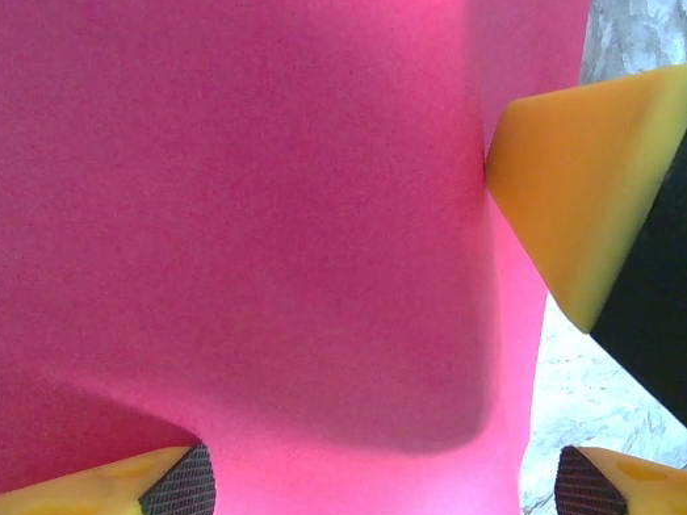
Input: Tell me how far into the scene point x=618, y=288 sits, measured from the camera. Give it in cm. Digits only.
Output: 7
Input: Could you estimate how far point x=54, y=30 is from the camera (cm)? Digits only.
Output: 7
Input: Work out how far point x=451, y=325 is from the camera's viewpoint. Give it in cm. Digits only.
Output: 14
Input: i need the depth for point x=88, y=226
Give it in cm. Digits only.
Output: 8
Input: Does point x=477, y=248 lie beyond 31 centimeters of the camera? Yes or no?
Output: No.
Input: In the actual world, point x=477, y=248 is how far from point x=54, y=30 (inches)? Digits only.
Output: 4
